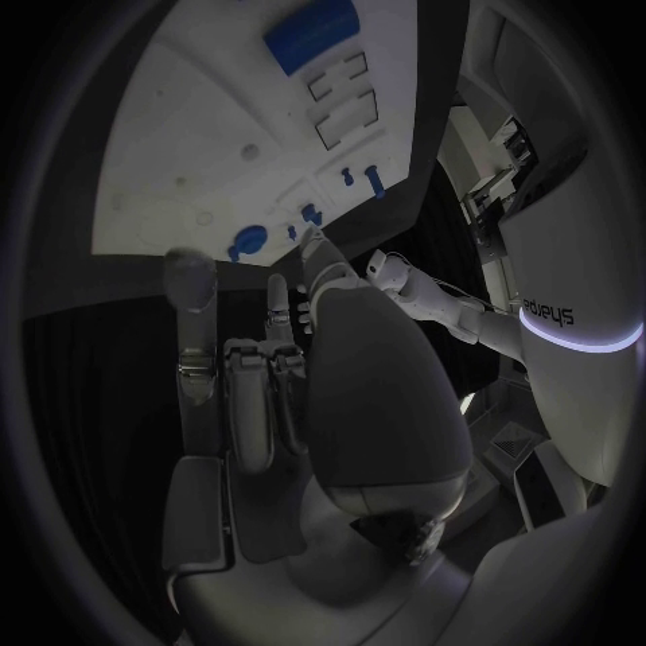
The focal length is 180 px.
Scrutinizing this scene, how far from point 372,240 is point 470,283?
3.496 ft

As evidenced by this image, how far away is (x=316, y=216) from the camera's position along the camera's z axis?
0.305 metres

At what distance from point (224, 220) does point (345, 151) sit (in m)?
0.184

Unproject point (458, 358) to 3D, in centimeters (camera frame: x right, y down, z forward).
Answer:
(106.6, 22.3, 112.9)

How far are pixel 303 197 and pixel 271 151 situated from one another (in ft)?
0.357

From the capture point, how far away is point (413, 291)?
1.523ft

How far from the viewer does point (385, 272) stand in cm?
44.5

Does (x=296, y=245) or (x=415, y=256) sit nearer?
(x=296, y=245)

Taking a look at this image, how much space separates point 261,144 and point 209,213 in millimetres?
104

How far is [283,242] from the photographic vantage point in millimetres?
378

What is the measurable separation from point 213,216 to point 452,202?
60.87 inches

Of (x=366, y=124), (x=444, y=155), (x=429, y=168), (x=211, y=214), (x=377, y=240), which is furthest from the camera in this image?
(x=444, y=155)

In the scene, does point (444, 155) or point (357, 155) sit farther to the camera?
point (444, 155)

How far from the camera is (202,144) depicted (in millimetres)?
109

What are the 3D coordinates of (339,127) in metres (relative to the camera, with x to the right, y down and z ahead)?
(0.023, -0.163, 0.147)

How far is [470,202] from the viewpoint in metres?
0.999

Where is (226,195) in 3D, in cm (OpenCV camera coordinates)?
(-10.9, -12.1, 18.1)

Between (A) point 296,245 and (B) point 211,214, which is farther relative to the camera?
(A) point 296,245

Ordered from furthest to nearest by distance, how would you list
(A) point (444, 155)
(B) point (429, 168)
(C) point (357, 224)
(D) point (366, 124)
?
1. (A) point (444, 155)
2. (C) point (357, 224)
3. (B) point (429, 168)
4. (D) point (366, 124)

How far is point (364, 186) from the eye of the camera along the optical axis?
0.290m

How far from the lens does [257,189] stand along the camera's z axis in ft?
0.668

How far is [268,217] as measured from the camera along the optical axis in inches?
10.71

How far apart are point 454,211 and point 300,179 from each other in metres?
1.425
